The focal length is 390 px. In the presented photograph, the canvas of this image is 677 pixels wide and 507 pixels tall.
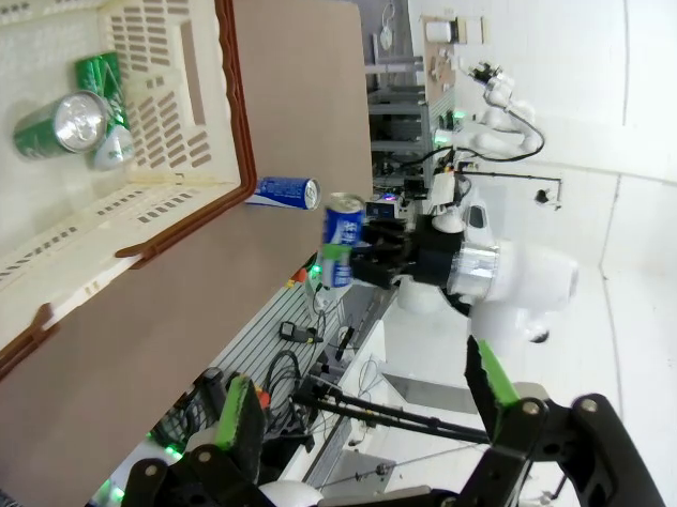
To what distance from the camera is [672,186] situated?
3323mm

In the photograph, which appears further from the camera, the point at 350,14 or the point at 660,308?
the point at 660,308

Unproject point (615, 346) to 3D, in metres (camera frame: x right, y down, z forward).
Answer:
(2.784, 0.920, 3.130)

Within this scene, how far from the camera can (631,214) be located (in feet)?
12.350

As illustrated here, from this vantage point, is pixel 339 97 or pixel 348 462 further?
pixel 348 462

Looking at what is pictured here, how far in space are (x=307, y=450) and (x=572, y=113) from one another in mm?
4299

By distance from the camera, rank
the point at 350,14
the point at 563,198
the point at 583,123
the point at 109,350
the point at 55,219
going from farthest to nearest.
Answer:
the point at 563,198
the point at 583,123
the point at 350,14
the point at 109,350
the point at 55,219

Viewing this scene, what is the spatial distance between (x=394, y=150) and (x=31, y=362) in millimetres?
2689

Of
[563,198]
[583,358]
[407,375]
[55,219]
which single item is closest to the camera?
[55,219]

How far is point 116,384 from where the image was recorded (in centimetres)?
45.4

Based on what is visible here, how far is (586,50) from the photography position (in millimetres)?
3184

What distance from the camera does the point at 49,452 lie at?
34.7cm

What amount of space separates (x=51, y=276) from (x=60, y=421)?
10.48 inches

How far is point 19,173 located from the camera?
0.989ft

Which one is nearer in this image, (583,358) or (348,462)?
(348,462)

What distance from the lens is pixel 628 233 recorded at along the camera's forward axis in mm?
3893

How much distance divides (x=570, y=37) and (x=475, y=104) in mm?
1395

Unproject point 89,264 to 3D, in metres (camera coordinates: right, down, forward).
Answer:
(-0.187, 0.008, 0.250)

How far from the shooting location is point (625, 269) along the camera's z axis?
13.425 feet

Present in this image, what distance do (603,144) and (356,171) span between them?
13.169 feet

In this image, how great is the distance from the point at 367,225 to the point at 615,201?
4646 mm

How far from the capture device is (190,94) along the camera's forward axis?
34.3 cm

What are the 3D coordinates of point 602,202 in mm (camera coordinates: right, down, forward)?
(3175, -625, 3900)
